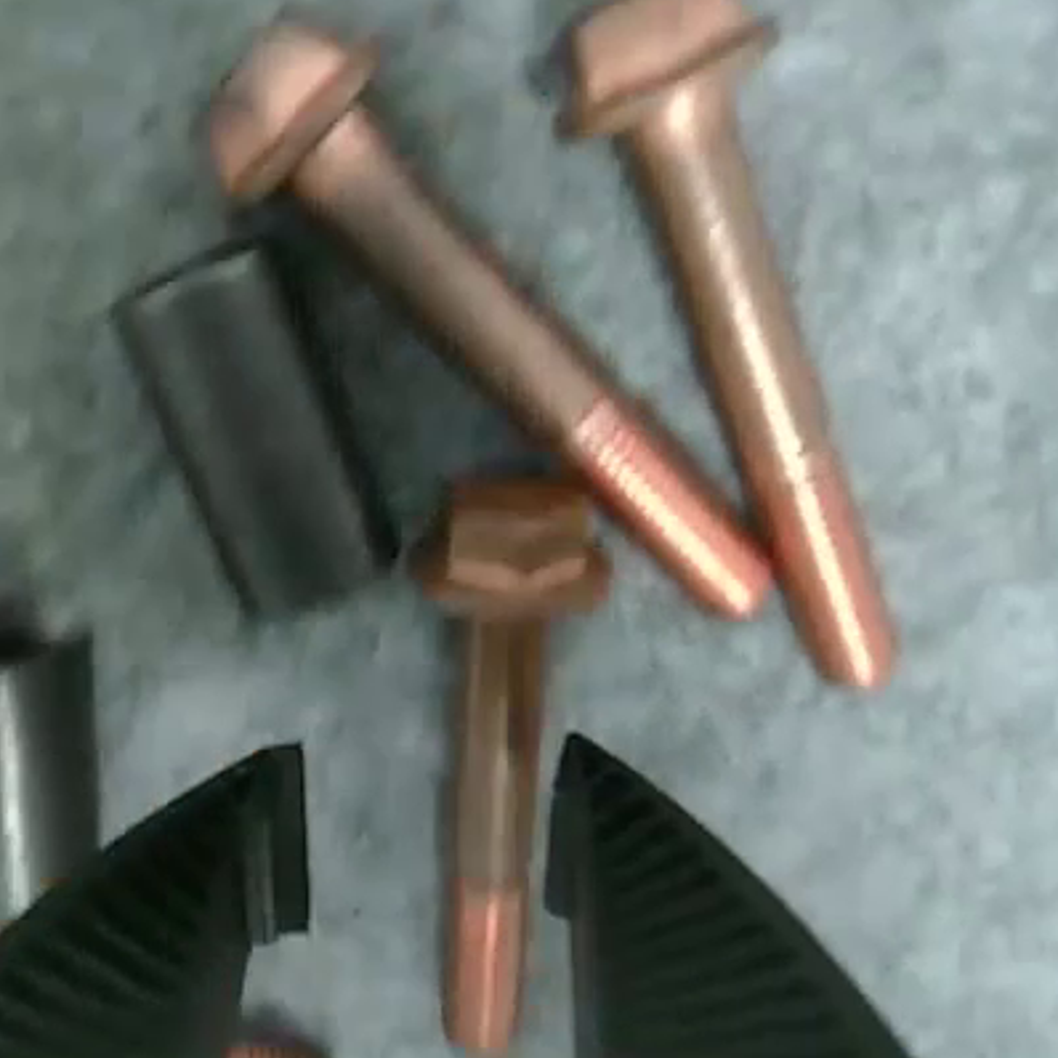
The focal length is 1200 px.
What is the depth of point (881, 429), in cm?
12.9
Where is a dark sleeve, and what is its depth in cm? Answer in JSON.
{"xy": [261, 421], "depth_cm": 11.5}
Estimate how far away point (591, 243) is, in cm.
12.2
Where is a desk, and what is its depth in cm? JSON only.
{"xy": [1019, 261], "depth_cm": 12.2}
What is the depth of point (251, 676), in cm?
14.0
